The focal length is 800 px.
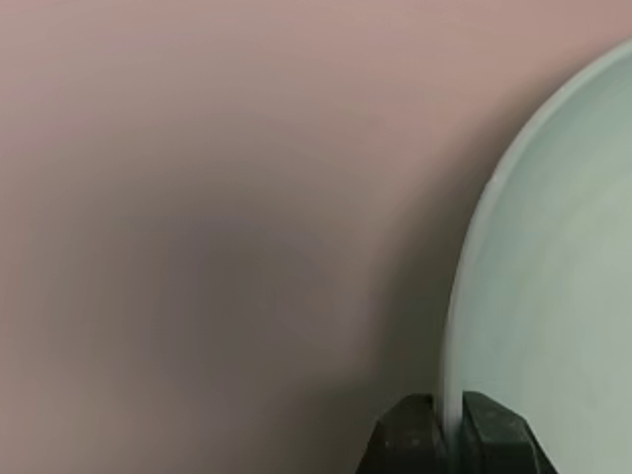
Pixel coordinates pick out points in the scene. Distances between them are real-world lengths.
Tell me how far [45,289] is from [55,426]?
0.079 ft

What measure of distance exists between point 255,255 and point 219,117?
0.027 metres

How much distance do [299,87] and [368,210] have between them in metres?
0.027

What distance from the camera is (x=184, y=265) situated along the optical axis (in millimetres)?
144

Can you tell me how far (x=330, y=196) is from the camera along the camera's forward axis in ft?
0.491

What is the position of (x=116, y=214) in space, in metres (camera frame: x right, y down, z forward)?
(-0.036, -0.004, 0.146)

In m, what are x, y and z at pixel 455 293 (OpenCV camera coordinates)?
(0.023, 0.009, 0.128)

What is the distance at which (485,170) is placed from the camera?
0.153 metres

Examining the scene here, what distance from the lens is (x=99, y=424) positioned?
5.32 inches

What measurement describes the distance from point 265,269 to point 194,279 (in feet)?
0.042

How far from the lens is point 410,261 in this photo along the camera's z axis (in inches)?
5.78

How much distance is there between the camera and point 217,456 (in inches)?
5.29

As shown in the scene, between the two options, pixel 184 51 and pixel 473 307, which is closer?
pixel 473 307

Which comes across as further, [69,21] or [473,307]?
[69,21]

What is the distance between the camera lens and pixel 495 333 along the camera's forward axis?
0.133 meters

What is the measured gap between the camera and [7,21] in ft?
0.513

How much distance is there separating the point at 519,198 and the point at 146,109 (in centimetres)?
7.0

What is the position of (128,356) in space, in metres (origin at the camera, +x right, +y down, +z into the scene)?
(-0.032, 0.021, 0.139)

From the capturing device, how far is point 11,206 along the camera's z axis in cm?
14.6

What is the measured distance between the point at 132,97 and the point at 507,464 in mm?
98
